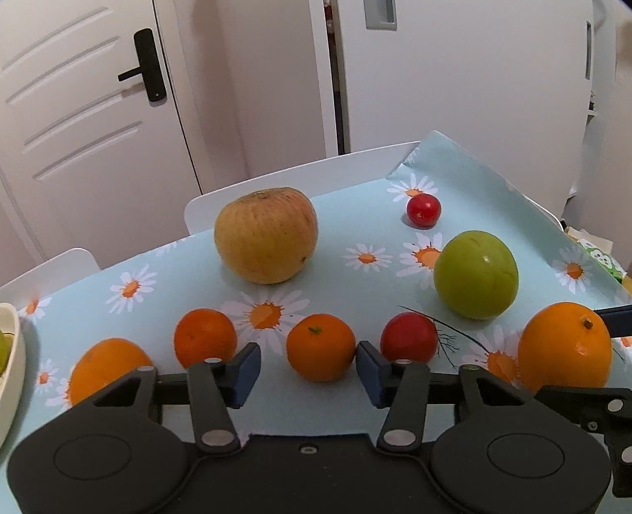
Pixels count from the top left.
please estimate depth for the spot at (x=453, y=221)
In meters, please.

It's about 0.266 m away.

What's the depth to the spot at (x=369, y=370)? In meters, please.

0.117 m, roughly.

Estimate the camera's range to the spot at (x=66, y=371). In meters, please.

Maybe 0.170 m.

Give me the direct distance from the spot at (x=304, y=338) to the spot at (x=336, y=232). In meters, please.

About 0.133 m.

what depth is the spot at (x=304, y=338) at
In meters, please.

Approximately 0.151 m.

